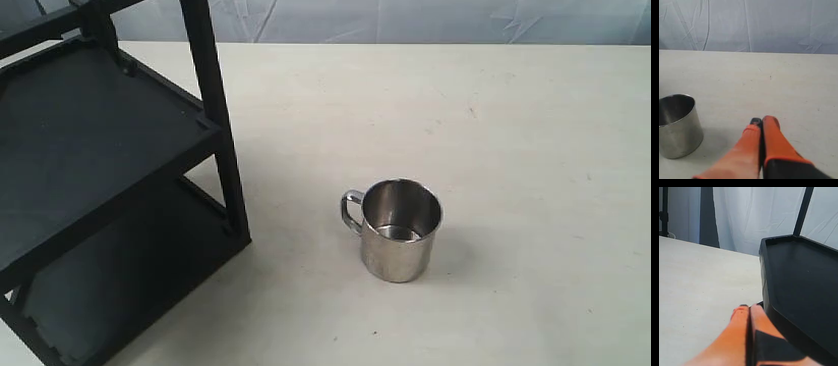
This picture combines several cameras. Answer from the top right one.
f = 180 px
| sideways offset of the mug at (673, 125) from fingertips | left by 13.4 cm |
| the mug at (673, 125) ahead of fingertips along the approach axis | 13.8 cm |
